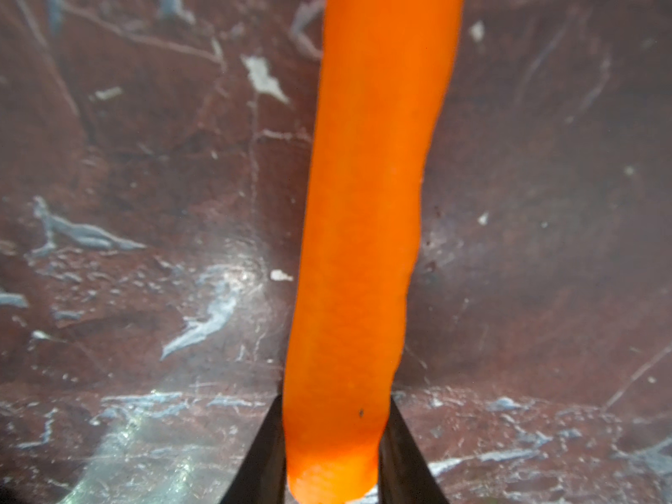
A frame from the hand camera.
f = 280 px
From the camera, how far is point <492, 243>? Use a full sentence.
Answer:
The depth of point <492, 243> is 6.7 centimeters.
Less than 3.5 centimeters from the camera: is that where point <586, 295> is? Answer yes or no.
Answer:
no
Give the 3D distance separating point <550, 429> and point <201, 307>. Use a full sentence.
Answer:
Point <550, 429> and point <201, 307> are 12.6 centimeters apart.
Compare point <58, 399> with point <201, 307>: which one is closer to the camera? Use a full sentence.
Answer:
Of point <58, 399> and point <201, 307>, the one in front from the camera's view is point <201, 307>.
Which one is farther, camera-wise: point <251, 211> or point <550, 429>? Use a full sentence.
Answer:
When point <251, 211> and point <550, 429> are compared by camera distance, the farther is point <550, 429>.
